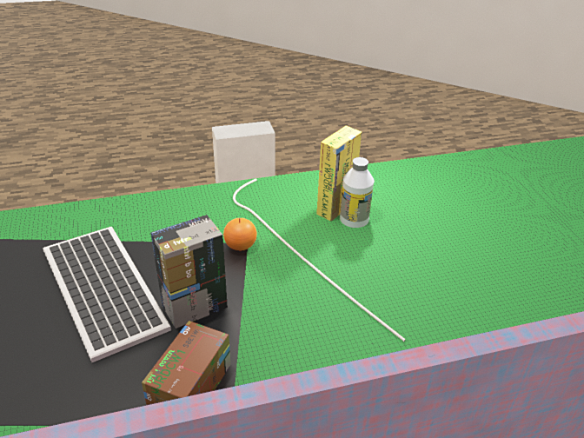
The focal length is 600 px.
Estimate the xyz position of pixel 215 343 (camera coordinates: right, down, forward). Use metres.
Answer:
(-0.112, 0.184, 0.881)

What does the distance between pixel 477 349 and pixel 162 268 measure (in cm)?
58.8

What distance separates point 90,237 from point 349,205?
0.51 m

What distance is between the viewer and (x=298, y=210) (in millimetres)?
1261

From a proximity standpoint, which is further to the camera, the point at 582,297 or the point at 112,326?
the point at 582,297

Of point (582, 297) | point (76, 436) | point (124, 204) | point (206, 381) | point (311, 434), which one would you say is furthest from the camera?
point (124, 204)

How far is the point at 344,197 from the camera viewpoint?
1192 mm

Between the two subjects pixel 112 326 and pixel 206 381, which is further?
pixel 112 326

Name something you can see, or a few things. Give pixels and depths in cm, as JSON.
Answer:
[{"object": "box", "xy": [335, 169], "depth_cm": 115.7}, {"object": "keyboard", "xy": [104, 293], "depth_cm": 103.6}]

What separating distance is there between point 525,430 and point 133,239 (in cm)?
82.7

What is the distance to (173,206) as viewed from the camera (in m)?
1.26

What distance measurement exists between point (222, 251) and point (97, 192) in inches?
80.24

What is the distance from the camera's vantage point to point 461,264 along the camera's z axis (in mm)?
1137

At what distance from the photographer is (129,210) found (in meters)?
1.25

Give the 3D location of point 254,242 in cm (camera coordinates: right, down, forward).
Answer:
(-7.2, 4.4, 114.3)

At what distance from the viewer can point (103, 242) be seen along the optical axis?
3.747 feet

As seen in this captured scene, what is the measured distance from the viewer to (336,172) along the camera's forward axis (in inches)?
45.84

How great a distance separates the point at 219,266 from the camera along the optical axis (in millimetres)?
969
